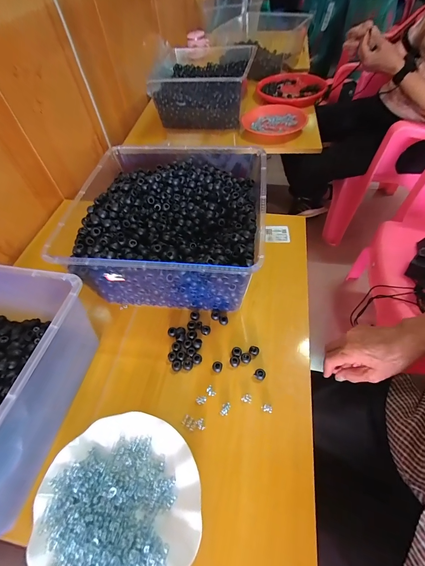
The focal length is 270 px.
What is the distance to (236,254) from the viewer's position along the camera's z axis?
0.394m

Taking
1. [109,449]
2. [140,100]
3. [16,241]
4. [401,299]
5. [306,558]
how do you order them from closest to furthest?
[306,558]
[109,449]
[16,241]
[401,299]
[140,100]

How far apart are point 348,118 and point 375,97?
116 millimetres

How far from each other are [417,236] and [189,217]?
2.351ft

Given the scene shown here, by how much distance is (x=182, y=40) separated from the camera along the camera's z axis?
4.660 feet

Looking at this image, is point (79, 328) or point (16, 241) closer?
point (79, 328)

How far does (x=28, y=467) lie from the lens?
33.6 cm

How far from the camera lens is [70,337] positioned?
40.9cm

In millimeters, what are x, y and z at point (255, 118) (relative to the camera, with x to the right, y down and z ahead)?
(134, -512, 842)

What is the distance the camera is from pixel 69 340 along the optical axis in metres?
0.409

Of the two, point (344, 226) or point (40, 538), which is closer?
point (40, 538)

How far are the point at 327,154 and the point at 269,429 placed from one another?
1.015m

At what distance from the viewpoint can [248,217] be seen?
0.430 m

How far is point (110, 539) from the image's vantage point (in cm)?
28.7

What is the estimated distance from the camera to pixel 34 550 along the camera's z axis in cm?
28.5

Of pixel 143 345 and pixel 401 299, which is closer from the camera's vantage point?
pixel 143 345

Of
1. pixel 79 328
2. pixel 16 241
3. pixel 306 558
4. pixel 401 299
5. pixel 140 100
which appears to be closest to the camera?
pixel 306 558

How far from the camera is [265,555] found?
27.7 centimetres

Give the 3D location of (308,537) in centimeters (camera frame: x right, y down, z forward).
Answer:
(10.0, 26.7, 28.4)

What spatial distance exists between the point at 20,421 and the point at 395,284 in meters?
0.811

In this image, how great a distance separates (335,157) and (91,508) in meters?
1.211

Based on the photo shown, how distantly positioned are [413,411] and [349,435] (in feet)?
0.317

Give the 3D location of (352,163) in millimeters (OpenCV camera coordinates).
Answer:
(565, -486, 1098)
